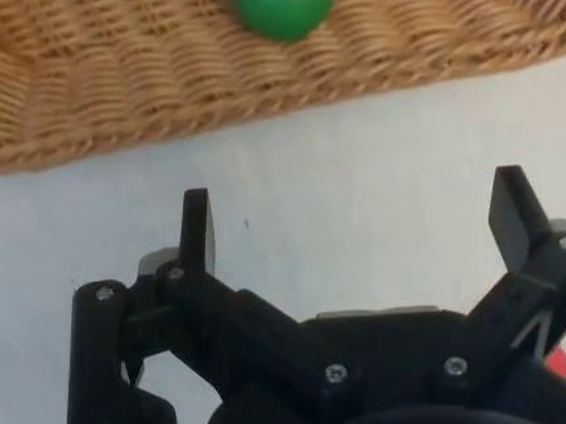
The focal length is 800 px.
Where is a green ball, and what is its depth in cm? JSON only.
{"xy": [283, 8], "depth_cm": 33.3}
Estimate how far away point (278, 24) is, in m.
0.339
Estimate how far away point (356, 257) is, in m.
0.467
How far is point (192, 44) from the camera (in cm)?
36.5
